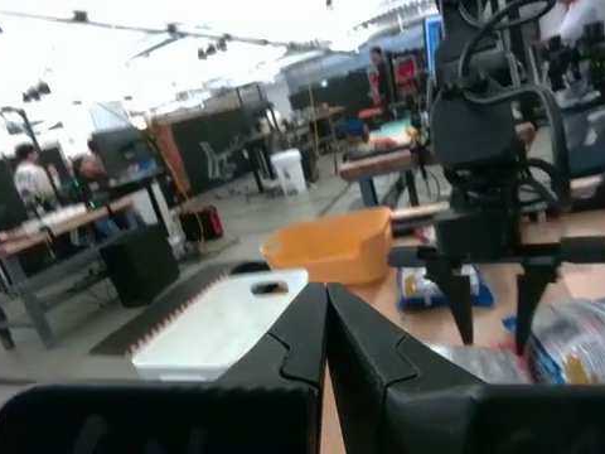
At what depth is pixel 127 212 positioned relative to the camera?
13.263ft

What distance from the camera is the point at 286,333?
73 mm

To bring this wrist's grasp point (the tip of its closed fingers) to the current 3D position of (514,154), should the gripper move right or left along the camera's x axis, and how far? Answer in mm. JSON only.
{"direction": "right", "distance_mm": 145}

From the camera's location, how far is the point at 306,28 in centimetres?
559.2

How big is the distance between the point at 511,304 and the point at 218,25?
19.349ft

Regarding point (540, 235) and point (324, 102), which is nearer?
point (540, 235)

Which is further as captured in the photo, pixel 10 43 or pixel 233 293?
pixel 10 43

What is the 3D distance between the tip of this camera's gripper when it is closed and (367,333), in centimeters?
3.6

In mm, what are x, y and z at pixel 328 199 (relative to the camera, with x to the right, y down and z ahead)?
(306, -325, 4942)

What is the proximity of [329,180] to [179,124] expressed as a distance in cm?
225.6

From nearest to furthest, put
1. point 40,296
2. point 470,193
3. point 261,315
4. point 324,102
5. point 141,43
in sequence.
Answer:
point 470,193, point 261,315, point 40,296, point 141,43, point 324,102

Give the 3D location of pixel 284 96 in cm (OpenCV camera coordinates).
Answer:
(-26.9, -187.7, 588.7)

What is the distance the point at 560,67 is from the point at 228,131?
14.791 feet

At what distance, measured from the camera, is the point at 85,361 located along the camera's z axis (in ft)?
8.67

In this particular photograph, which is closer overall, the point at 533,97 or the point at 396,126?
the point at 533,97

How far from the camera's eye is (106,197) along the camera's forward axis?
3.96 m

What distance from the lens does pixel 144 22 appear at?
15.888 feet

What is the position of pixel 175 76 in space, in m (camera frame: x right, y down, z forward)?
(-1.750, -2.076, 5.579)

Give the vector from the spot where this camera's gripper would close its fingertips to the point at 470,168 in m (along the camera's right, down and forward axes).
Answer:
(0.119, -0.064, 0.201)

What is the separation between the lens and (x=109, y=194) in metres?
4.00

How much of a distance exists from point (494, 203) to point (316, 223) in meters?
0.45

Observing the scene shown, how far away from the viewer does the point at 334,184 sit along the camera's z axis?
567.1 centimetres

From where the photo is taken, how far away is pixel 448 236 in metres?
0.33

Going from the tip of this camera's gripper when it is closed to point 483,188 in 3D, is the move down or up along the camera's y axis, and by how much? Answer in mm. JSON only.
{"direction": "up", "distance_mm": 49}

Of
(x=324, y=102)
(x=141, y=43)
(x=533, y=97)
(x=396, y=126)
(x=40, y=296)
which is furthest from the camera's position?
(x=324, y=102)

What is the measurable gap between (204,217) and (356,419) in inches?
188.38

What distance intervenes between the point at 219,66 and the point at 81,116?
1.99 m
